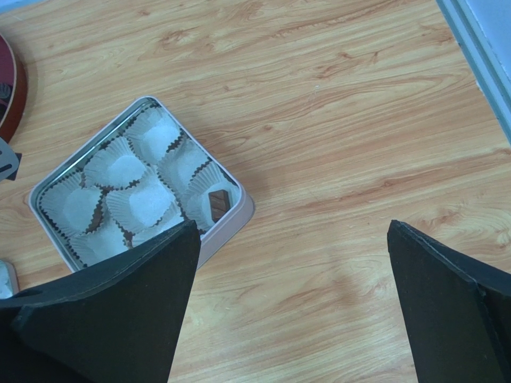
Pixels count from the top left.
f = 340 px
Compared with the jaws, the brown chocolate at (219, 197) is off to the left.
The distance from the fingertips to the tray at (140, 181) is 12 inches.
Along the gripper's pointing direction, the brown chocolate at (219, 197) lies ahead of the fingertips by 6 inches.
